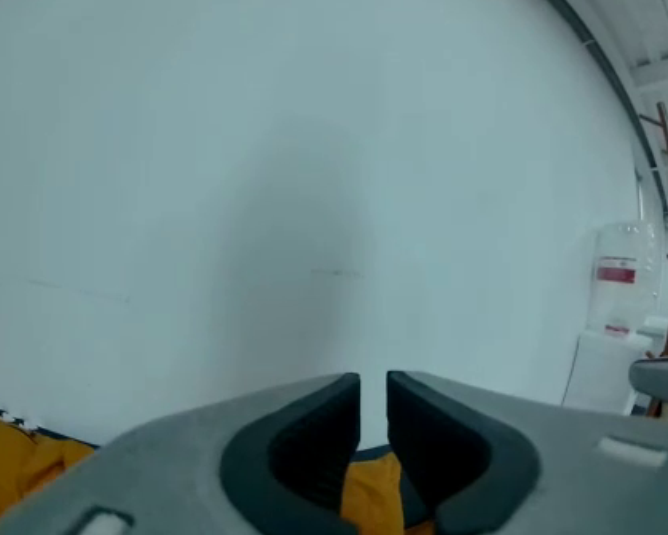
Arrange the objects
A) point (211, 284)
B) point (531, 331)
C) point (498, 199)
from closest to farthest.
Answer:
point (211, 284)
point (498, 199)
point (531, 331)

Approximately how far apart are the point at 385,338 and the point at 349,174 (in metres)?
0.313

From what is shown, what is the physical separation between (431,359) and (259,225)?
436 mm

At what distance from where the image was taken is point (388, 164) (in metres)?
0.420

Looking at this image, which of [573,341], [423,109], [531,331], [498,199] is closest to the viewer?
[423,109]

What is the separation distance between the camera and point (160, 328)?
1.150 ft

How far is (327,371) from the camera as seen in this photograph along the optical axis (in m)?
0.423

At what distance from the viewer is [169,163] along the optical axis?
13.14 inches

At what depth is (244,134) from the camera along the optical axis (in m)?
0.357

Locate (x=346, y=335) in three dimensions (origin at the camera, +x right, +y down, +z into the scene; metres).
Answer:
(0.021, 0.123, 0.427)

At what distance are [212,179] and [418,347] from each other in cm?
49.1

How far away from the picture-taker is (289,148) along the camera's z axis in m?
0.377

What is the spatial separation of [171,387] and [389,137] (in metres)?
0.595

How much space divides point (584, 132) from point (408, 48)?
968 mm

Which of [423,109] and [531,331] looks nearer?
[423,109]

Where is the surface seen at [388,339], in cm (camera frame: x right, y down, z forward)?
(10.3, 14.2, 44.9)

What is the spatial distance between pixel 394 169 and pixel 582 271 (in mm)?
921

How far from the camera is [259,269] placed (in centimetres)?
38.3

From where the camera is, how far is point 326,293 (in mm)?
413

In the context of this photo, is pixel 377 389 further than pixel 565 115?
No

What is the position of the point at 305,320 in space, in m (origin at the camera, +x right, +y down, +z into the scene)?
(-0.050, 0.090, 0.408)

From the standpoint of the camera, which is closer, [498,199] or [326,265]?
[326,265]

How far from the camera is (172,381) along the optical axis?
359 millimetres
